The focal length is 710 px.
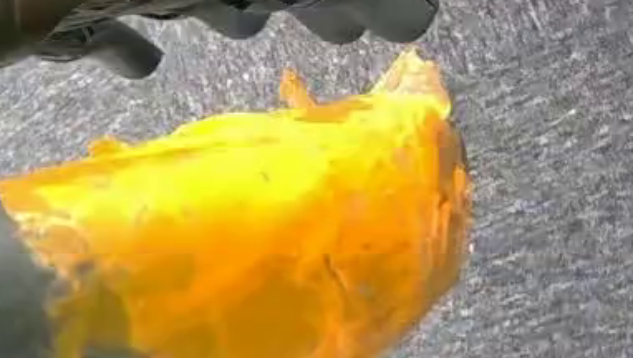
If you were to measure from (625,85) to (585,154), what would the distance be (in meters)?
0.055

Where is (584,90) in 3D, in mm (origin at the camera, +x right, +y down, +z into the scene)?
(191, -63, 532)

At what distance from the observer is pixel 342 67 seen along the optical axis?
0.626 metres

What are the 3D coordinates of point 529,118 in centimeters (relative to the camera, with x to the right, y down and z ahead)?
(15.7, -4.5, 54.8)

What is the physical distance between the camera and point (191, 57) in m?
0.706

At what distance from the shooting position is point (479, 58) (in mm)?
572

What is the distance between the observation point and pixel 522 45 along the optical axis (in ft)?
1.829

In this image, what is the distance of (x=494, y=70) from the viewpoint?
566 mm

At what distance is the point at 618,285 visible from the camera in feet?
1.656

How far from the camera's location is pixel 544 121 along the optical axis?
54.3 cm

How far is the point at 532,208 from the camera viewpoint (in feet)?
1.766

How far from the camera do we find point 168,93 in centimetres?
71.3

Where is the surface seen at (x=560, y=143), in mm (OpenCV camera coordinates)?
(176, -25, 535)

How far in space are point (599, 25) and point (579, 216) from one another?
13.9 centimetres
